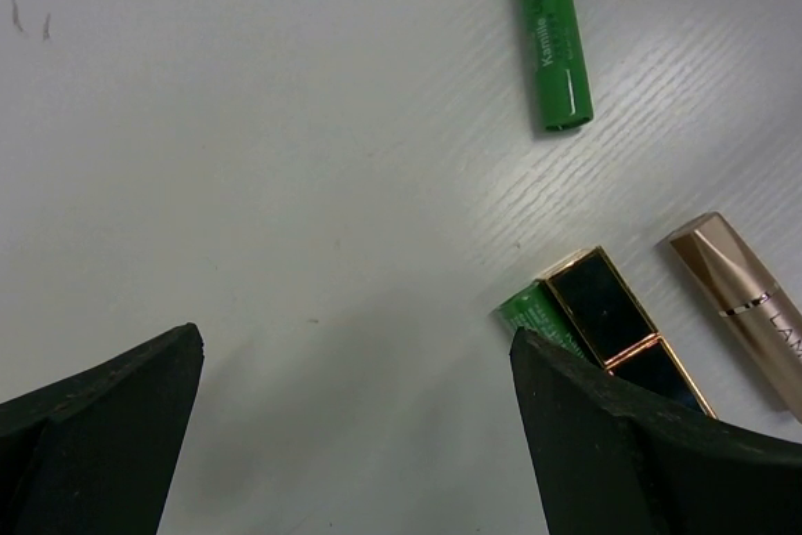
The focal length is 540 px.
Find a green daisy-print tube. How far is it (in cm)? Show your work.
Pixel: (553, 36)
Edge pixels: (528, 38), (577, 30)
Apparent size = √((577 − 528)² + (38 − 30)²) = 50 px
Actual size ≈ 1.7 cm
Distance from the camera = focal length × actual size / apparent size = 540 × 1.7 / 50 = 18.4 cm
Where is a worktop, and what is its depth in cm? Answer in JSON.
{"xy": [278, 188], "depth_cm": 22.7}
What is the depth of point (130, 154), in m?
0.237
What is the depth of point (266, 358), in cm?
22.8
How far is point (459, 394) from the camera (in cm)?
21.6
